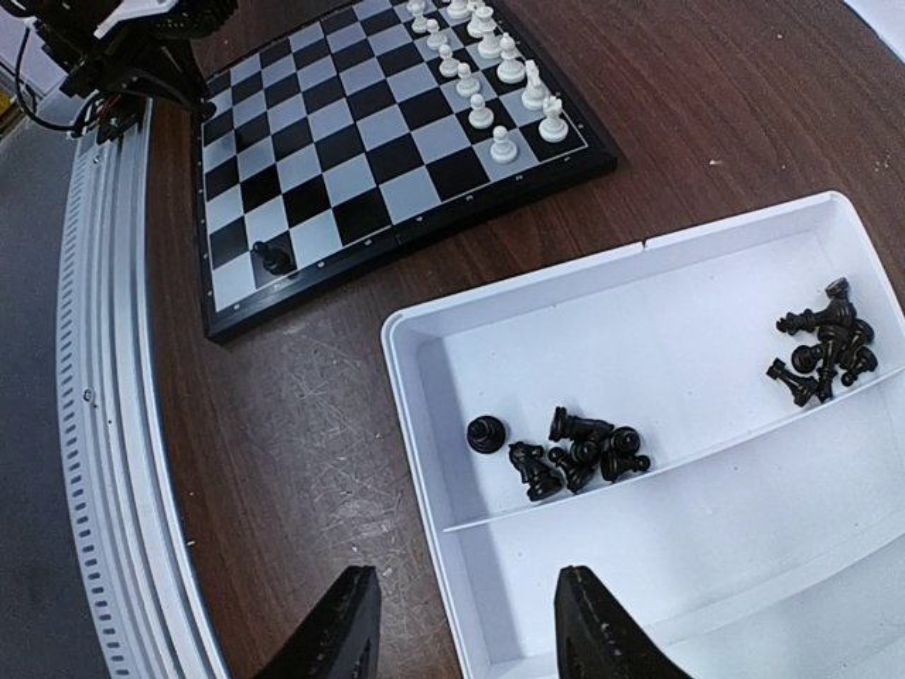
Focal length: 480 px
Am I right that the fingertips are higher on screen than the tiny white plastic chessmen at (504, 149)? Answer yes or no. No.
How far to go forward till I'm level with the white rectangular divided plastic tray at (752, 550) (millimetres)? 75
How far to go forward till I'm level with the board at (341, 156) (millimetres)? 261
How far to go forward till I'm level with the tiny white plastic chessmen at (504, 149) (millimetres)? 227
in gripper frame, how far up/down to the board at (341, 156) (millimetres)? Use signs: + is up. +77
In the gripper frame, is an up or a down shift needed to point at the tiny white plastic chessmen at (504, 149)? up
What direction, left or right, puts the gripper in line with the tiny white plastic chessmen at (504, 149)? right
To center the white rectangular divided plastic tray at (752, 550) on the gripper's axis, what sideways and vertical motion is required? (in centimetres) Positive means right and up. (+14.8, -9.3)
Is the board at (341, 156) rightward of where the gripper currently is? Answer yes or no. No.
